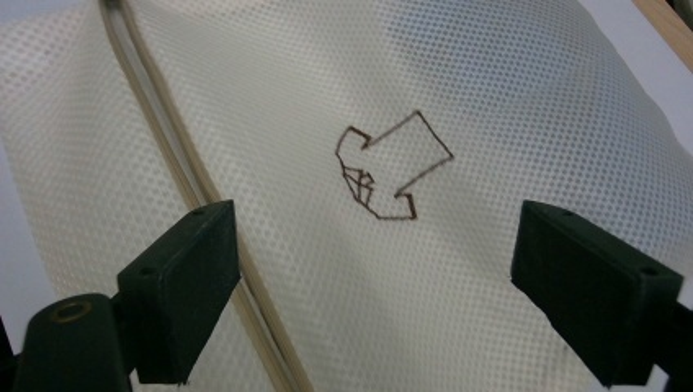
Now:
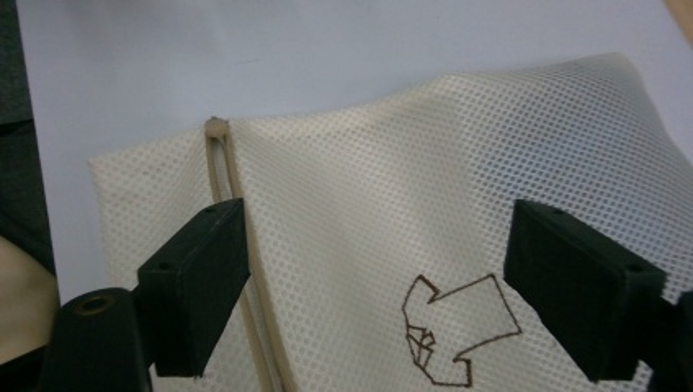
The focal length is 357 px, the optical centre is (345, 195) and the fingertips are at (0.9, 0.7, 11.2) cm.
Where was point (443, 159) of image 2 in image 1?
[354, 18]
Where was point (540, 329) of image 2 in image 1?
[469, 151]
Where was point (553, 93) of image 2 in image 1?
out of view
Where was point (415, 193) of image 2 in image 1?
[333, 54]
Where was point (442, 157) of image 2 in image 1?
[353, 16]
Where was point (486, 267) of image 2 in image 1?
[410, 105]
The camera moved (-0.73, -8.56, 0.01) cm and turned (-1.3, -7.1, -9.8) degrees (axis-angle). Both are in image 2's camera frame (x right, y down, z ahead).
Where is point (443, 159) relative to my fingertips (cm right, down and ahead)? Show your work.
In image 1: (354, 18)
Lens distortion: small
Without the rotation = (354, 18) rotated by (1.3, 7.1, 9.8) degrees = (431, 13)
Disparity in y = 13 - 159 = -146 px
Pixels from centre = 13 - 195 = -182 px
Depth = (focal length × move down - pixels from centre × move ahead) / disparity = (357 × (-8.56) - (-182) × 0.01) / (-146) = (-3055.92 - (-1.82)) / (-146) = -3054.1 / (-146) = 20.9 cm
Right of the camera = (x - centre x) × depth / focal length = (443 - 345) × 20.9 / 357 = 5.7 cm
Down from the camera = (y - centre y) × depth / focal length = (159 - 195) × 20.9 / 357 = -2.1 cm
Offset = (right, down, depth) - fingertips = (5.7, -2.1, 20.9) - (0.9, 0.7, 11.2) = (4.8, -2.8, 9.7) cm
If I closed now, would that point be between the fingertips? no
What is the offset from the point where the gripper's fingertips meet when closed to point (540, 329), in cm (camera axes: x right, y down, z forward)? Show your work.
In image 1: (469, 151)
Lens distortion: small
Without the rotation = (469, 151) rotated by (1.3, 7.1, 9.8) degrees = (528, 167)
Disparity in y = 167 - 329 = -162 px
Pixels from centre = 167 - 195 = -28 px
Depth = (focal length × move down - pixels from centre × move ahead) / disparity = (357 × (-8.56) - (-28) × 0.01) / (-162) = (-3055.92 - (-0.28)) / (-162) = -3055.64 / (-162) = 18.9 cm
Right of the camera = (x - centre x) × depth / focal length = (540 - 345) × 18.9 / 357 = 10.3 cm
Down from the camera = (y - centre y) × depth / focal length = (329 - 195) × 18.9 / 357 = 7.1 cm
Offset = (right, down, depth) - fingertips = (10.3, 7.1, 18.9) - (0.9, 0.7, 11.2) = (9.4, 6.4, 7.7) cm
If I closed now, would that point be between the fingertips? no
